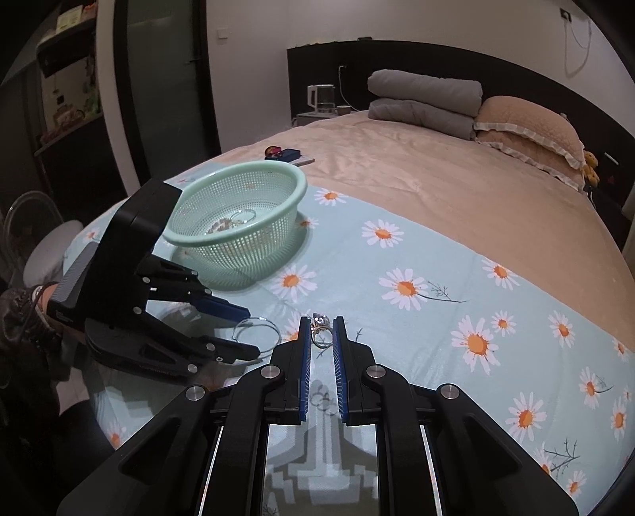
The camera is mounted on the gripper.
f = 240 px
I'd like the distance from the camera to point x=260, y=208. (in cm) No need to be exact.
40 cm from the camera.
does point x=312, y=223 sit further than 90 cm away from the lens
no
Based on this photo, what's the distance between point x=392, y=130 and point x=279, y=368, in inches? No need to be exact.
Around 44 in.
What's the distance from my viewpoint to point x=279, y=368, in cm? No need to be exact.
It's about 8 cm away.
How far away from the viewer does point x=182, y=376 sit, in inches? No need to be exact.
Close to 5 in.
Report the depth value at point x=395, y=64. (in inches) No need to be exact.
It's about 48 in away.
